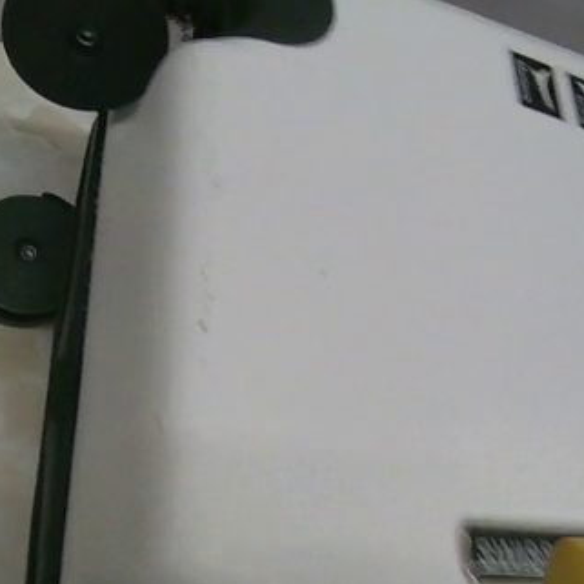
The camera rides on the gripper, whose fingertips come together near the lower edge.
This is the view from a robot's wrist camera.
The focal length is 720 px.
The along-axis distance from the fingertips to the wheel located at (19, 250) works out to 25 centimeters.
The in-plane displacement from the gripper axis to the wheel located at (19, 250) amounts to 11 centimeters to the left and 5 centimeters down.
